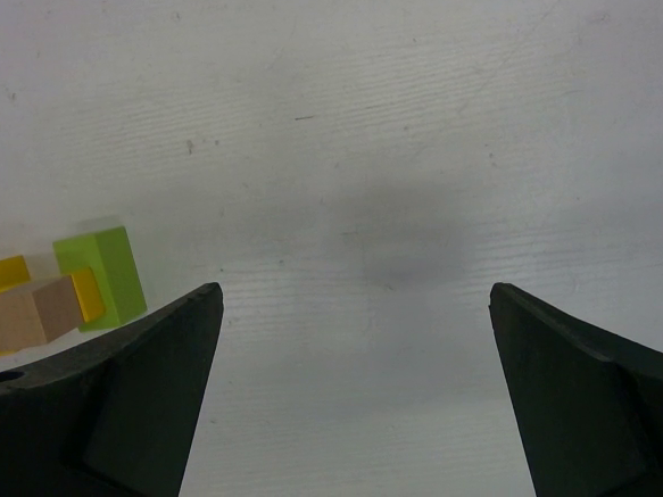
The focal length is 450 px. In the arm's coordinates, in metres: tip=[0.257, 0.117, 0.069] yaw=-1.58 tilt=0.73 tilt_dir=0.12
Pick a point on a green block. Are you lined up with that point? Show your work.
Green block: pixel (101, 251)
Spot straight below the gripper: (377, 241)
Offset right in the image ≈ -0.137 m
Offset up in the image ≈ -0.003 m
Image right, in the arm's axes = (cos(yaw), sin(yaw)) = (cos(-1.58), sin(-1.58)) = (-0.009, -1.000)
Image up, in the arm's axes = (-sin(yaw), cos(yaw)) = (1.000, -0.009)
Move = offset right × image right + offset up × image up = -0.137 × (-0.009, -1.000) + (-0.003) × (1.000, -0.009) = (-0.002, 0.137) m
Goal = tip + move = (0.257, 0.117) + (-0.002, 0.137) = (0.255, 0.254) m
Distance to move = √((-0.002)² + 0.137²) = 0.137 m
Lined up (within 0.02 m)? 0.137 ≥ 0.02, so no
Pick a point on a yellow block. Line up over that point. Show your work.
Yellow block: pixel (84, 280)
Spot straight below the gripper: (377, 241)
Offset right in the image ≈ -0.141 m
Offset up in the image ≈ -0.016 m
Image right, in the arm's axes = (cos(yaw), sin(yaw)) = (cos(-1.58), sin(-1.58)) = (-0.009, -1.000)
Image up, in the arm's axes = (-sin(yaw), cos(yaw)) = (1.000, -0.009)
Move = offset right × image right + offset up × image up = -0.141 × (-0.009, -1.000) + (-0.016) × (1.000, -0.009) = (-0.015, 0.141) m
Goal = tip + move = (0.257, 0.117) + (-0.015, 0.141) = (0.242, 0.258) m
Distance to move = √((-0.015)² + 0.141²) = 0.142 m
Lined up before moving (within 0.02 m)? 0.142 ≥ 0.02, so no
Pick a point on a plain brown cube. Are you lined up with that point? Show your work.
Plain brown cube: pixel (36, 312)
Spot straight below the gripper: (377, 241)
Offset right in the image ≈ -0.143 m
Offset up in the image ≈ -0.023 m
Image right, in the arm's axes = (cos(yaw), sin(yaw)) = (cos(-1.58), sin(-1.58)) = (-0.009, -1.000)
Image up, in the arm's axes = (-sin(yaw), cos(yaw)) = (1.000, -0.009)
Move = offset right × image right + offset up × image up = -0.143 × (-0.009, -1.000) + (-0.023) × (1.000, -0.009) = (-0.022, 0.143) m
Goal = tip + move = (0.257, 0.117) + (-0.022, 0.143) = (0.235, 0.260) m
Distance to move = √((-0.022)² + 0.143²) = 0.145 m
Lined up (within 0.02 m)? 0.145 ≥ 0.02, so no
